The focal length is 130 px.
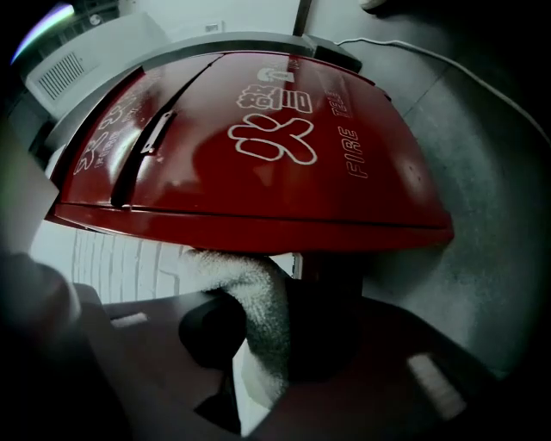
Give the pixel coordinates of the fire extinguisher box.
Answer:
(352, 152)

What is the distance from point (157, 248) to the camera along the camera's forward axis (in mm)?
250

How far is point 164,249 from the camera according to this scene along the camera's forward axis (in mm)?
254

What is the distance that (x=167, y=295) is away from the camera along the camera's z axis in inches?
8.95
